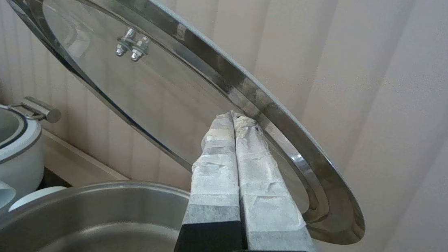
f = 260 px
How distant is the point at column 404, row 10 from the point at column 281, row 90, in mm? Roughly is fine.
137

How distant is the point at column 282, row 91 from the point at column 308, row 34, in mm? Roughly is fine.
69

How distant is the point at column 286, row 32 from the point at column 304, row 37, in mm? Roughly is fine.
22

